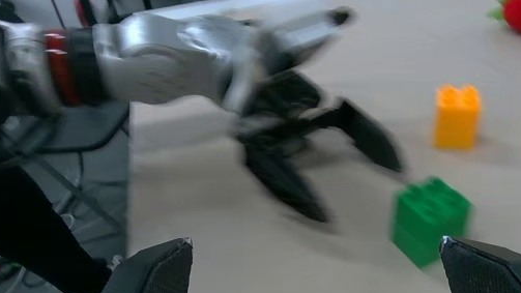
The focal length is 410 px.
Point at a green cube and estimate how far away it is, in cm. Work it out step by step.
Location: (431, 211)
Edge pixels: (398, 246), (454, 190)
Apparent size = √((454 − 398)² + (246 − 190)²) = 79 px
True size ≈ 4.4 cm
Depth = focal length × true size ÷ apparent size = 410 × 4.4 ÷ 79 = 22.8 cm
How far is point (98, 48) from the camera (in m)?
0.291
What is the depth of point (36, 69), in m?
0.282
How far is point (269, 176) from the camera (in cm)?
26.6
